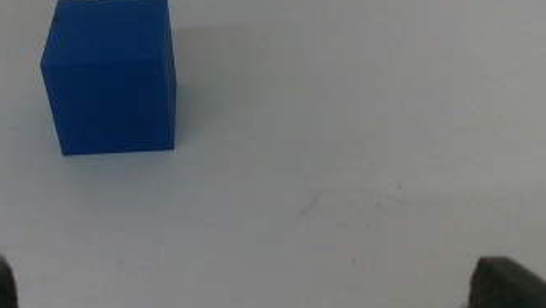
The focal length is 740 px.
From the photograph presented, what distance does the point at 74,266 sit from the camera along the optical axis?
0.926 feet

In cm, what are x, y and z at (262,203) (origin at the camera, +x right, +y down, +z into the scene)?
(-0.4, 2.0, 30.8)

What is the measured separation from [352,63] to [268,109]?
5.6cm

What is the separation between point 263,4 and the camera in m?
0.42

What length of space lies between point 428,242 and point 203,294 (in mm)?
88

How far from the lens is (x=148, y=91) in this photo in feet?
1.00

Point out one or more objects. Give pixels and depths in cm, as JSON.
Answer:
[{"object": "blue cube", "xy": [109, 73], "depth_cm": 29.7}]

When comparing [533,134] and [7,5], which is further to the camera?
[7,5]

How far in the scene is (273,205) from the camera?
307 mm

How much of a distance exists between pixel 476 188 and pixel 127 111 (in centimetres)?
14.7

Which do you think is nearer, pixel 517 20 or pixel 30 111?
pixel 30 111

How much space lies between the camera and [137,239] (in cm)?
29.2

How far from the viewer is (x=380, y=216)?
0.30 m

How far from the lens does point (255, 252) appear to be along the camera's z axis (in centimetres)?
28.8

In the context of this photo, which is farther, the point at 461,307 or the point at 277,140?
the point at 277,140

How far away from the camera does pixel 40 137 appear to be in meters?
0.34

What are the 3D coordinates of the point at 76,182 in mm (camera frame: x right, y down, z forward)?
(-85, 12, 316)

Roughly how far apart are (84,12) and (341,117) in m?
0.13
